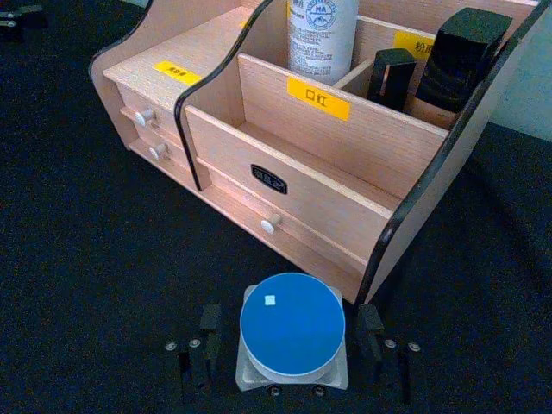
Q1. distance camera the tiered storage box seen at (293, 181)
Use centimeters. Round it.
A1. Looks like 20 centimeters.

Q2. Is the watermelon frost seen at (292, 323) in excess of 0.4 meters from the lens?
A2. no

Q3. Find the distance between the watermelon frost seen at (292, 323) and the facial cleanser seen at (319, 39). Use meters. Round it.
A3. That's roughly 0.17 meters.

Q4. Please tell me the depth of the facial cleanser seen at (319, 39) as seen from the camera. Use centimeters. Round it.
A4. Around 22 centimeters.

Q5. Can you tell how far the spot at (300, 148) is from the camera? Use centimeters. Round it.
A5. Somewhere near 27 centimeters.

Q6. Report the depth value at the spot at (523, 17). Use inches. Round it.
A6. About 8 inches.

